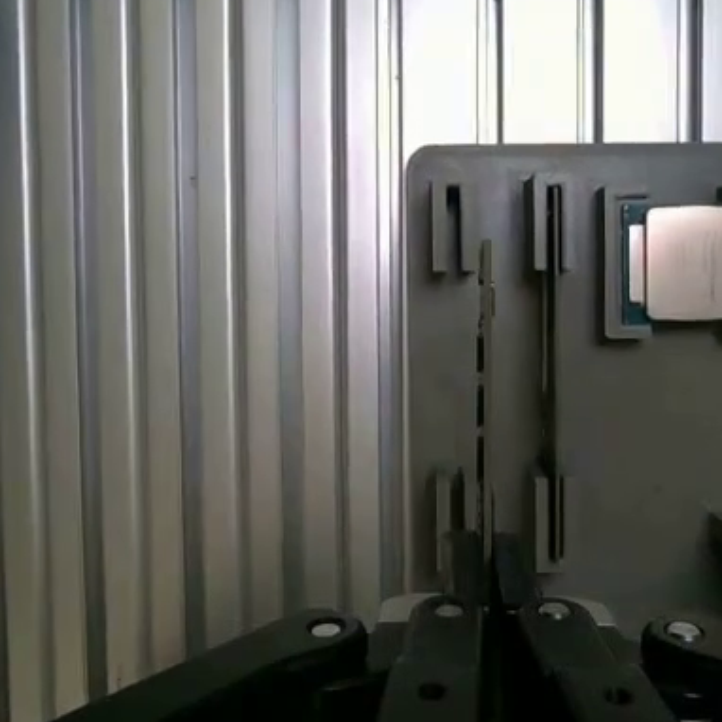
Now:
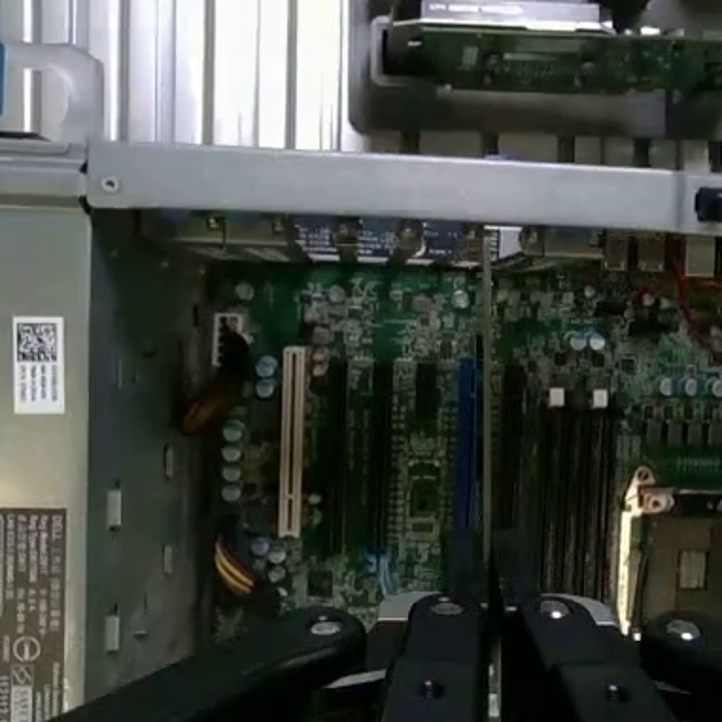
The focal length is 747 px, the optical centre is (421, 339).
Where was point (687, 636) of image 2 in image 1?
on the gripper
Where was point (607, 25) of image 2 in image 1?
out of view
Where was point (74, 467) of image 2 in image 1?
out of view
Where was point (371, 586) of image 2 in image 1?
out of view
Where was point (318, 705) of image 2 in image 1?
on the gripper
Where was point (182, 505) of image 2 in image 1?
out of view
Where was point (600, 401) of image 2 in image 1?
out of view
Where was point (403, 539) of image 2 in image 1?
out of view
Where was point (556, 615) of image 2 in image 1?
on the gripper
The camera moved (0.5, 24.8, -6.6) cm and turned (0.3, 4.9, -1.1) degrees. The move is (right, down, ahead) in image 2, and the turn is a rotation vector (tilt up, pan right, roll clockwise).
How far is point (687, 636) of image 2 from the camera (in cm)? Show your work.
Same point in image 1: it moves with the camera, so can't triangulate
Estimated depth ≈ 10.0 cm
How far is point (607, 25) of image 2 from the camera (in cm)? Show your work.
Same point in image 1: out of view, so can't triangulate
Estimated depth ≈ 29.8 cm
